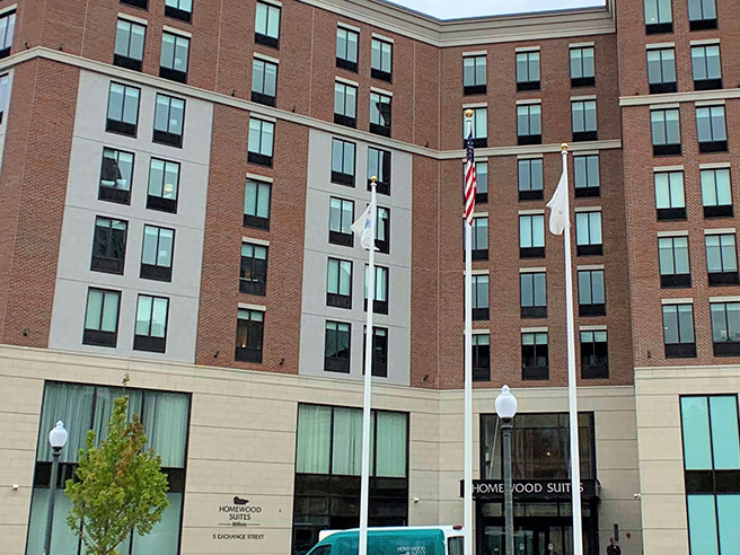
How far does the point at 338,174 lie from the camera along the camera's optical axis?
157 feet

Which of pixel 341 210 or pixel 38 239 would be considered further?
pixel 341 210

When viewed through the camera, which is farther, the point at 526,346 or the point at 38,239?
the point at 526,346

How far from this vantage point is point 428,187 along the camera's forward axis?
50.4m

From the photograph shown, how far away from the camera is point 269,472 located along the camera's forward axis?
42.6 m

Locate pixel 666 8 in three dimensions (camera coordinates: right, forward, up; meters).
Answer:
(13.87, 45.28, 12.60)

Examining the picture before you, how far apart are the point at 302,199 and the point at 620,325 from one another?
16.0 meters

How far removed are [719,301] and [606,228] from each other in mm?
7496

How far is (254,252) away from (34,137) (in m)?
10.4

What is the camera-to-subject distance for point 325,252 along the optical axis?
153ft

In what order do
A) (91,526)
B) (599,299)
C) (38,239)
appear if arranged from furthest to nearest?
(599,299), (38,239), (91,526)

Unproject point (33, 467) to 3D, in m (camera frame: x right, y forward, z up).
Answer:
(-12.40, 37.91, -7.00)

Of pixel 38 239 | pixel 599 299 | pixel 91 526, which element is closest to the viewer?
pixel 91 526

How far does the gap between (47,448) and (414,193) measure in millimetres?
21239

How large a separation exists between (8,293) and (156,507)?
43.2 feet

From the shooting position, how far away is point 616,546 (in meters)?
41.4

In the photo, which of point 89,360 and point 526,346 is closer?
point 89,360

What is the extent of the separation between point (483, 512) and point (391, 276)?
463 inches

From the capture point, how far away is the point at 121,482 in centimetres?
2784

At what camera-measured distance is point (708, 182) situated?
42877mm

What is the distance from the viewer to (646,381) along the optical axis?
41.1 m

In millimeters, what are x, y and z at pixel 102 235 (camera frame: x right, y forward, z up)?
(-10842, 41108, 1758)

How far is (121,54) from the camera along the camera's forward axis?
43169 millimetres
